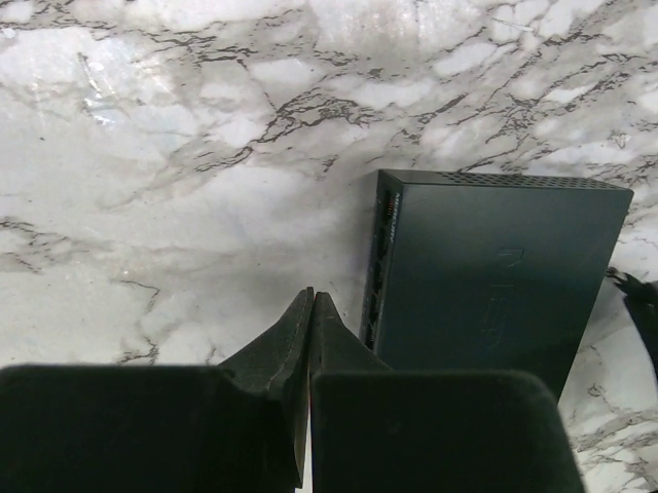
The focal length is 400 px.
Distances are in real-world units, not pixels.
> Distance between the spot at pixel 592,169 and the spot at pixel 561,168 please
1.7 cm.
> If you stretched a string from the spot at pixel 507,96 straight to the spot at pixel 20,164, how long would it be?
17.7 cm.
> Tell me: the spot at pixel 592,169 or the spot at pixel 543,19, which is nearer the camera?
The spot at pixel 543,19.
> Which of the spot at pixel 168,241 or the spot at pixel 561,168 is the shorter distance from the camera?
The spot at pixel 168,241.
> How far back from the lens is the spot at pixel 20,164?
13.1 cm.
